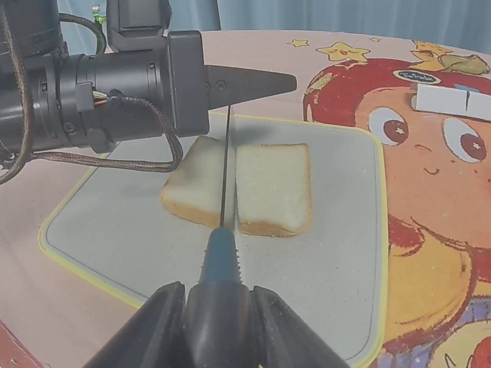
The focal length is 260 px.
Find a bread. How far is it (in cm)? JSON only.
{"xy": [274, 194], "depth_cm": 17.5}
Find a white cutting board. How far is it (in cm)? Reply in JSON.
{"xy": [111, 232], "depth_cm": 18.8}
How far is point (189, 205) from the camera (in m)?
0.179
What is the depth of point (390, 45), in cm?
37.5
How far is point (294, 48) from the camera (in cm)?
40.1
